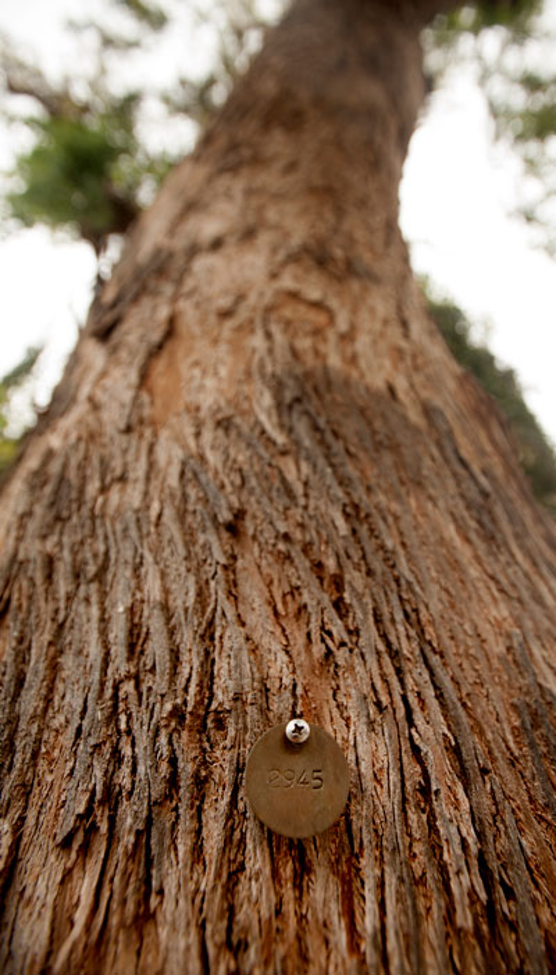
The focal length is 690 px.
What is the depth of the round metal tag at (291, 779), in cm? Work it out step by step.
Edges: (296, 718), (296, 840)
Actual span ≈ 3.7 cm
Span in the image = 840 − 718 = 122 px
Distance = focal length × actual span ÷ span in the image = 690 × 3.7 ÷ 122 = 20.9 cm
